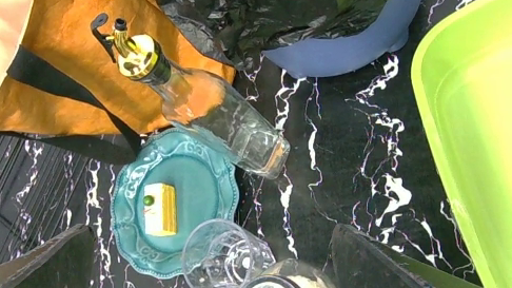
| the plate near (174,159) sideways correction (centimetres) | left by 6.0 |
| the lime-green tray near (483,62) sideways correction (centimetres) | right by 27.6 |
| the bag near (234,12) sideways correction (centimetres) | right by 1.4 |
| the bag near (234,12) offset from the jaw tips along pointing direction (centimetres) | 21.0 |
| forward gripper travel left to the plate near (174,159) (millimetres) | 322 |
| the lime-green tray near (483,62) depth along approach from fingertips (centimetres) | 28.5 |
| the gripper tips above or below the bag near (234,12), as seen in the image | below |
